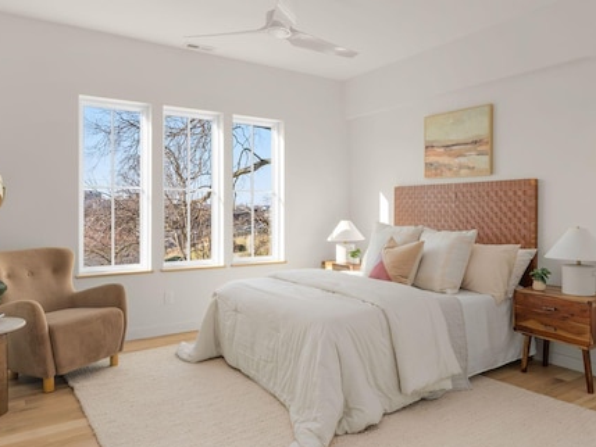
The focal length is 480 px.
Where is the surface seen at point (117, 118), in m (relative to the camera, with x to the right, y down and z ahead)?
(-1.71, -1.00, 4.74)

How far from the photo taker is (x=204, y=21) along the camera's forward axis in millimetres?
4067

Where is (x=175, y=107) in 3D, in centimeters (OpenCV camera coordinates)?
(-119, -115, 485)

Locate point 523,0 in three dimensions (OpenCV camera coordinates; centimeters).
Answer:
(168, -167, 346)

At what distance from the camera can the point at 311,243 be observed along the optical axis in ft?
18.8

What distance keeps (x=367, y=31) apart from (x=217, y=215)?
2399 millimetres

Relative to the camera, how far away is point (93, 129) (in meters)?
4.65

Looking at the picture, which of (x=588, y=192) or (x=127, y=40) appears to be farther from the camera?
(x=127, y=40)

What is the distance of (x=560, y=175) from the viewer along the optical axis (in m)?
3.67

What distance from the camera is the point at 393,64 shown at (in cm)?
510

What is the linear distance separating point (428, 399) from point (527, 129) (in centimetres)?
234

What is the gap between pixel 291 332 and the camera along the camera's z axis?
3001 millimetres

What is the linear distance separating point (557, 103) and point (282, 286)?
8.51ft

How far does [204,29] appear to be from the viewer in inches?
168

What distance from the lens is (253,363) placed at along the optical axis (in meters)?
3.42

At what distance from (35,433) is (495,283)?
3.11m

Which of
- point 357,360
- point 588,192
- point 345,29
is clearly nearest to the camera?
point 357,360

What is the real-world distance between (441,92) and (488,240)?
1501 mm

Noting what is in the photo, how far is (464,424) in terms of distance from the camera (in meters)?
2.72

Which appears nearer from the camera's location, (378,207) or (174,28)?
(174,28)

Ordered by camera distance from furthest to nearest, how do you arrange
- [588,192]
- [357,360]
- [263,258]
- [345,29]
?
1. [263,258]
2. [345,29]
3. [588,192]
4. [357,360]

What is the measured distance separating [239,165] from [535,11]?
3236 millimetres

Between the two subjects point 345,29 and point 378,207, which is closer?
point 345,29
